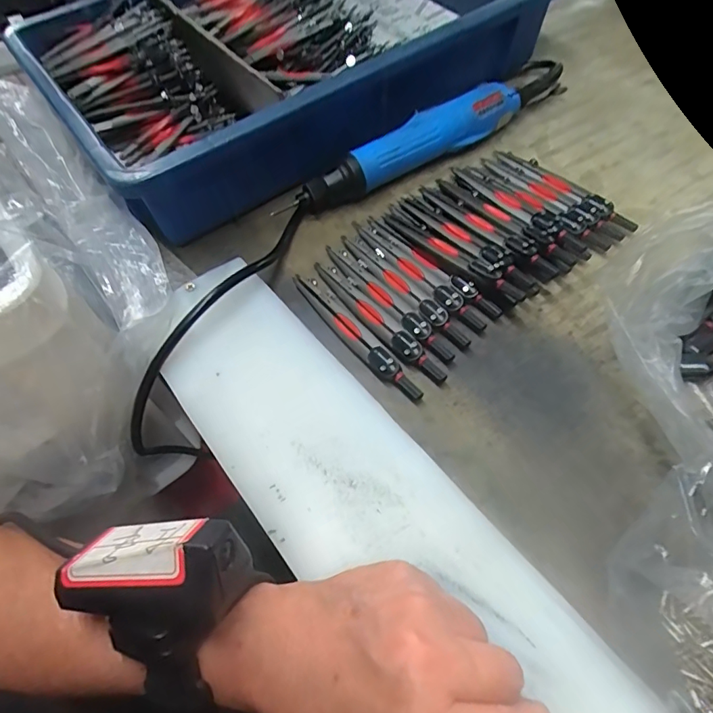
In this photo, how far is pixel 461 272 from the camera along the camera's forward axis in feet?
1.075

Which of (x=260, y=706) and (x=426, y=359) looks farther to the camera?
(x=426, y=359)

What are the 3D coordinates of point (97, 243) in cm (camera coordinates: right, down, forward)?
(-16.6, -7.3, 30.9)

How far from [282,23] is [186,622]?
0.448 metres

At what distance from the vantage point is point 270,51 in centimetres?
40.3

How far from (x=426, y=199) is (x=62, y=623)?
0.344 meters

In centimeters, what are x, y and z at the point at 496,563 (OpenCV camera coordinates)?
(7.0, 10.3, 24.0)

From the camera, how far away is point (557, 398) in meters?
0.293

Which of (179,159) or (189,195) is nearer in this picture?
(179,159)

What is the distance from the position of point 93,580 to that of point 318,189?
300 mm

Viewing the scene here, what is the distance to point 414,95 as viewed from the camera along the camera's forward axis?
0.406 metres

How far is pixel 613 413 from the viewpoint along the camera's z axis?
0.938ft

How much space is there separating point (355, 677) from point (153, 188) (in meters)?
0.310

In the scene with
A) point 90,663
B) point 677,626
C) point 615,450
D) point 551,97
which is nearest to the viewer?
point 90,663

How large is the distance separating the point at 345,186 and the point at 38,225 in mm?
212

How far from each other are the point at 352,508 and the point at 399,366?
0.090 metres

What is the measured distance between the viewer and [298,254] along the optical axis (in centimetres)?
36.7

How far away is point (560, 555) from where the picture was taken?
0.247m

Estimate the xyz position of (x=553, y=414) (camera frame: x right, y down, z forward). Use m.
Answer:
(0.118, 0.035, 0.289)

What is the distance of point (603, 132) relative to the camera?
0.423 m

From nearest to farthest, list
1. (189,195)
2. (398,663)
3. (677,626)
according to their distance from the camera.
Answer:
(398,663) < (677,626) < (189,195)

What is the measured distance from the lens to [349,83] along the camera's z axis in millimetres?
358

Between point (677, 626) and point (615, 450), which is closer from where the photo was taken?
point (677, 626)
